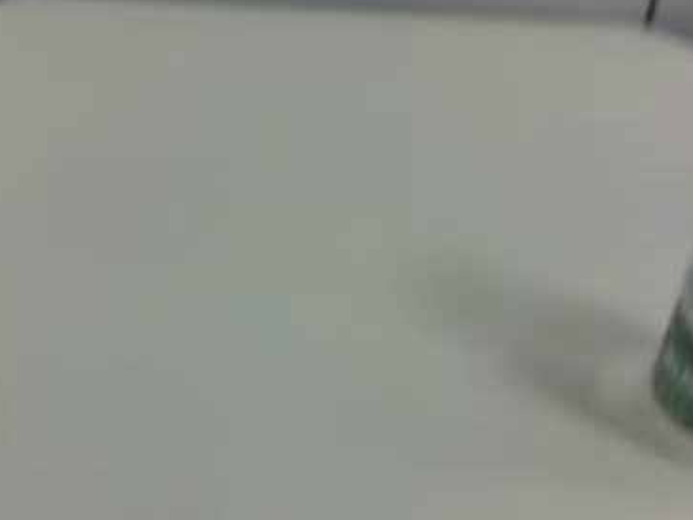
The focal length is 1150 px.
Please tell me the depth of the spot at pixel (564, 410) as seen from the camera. about 19.9in
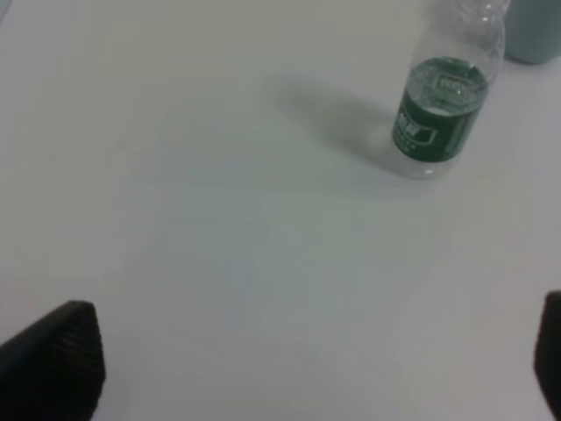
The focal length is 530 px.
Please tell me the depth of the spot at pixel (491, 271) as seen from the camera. about 14.8in
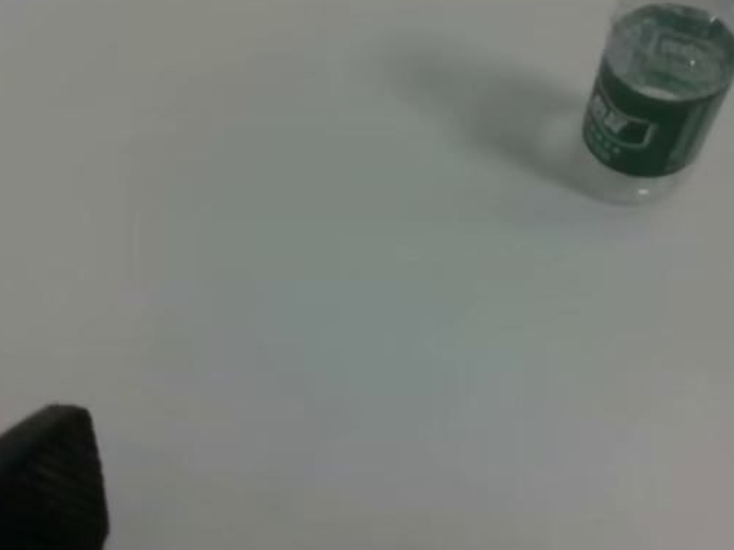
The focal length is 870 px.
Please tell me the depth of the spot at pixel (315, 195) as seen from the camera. about 16.6in
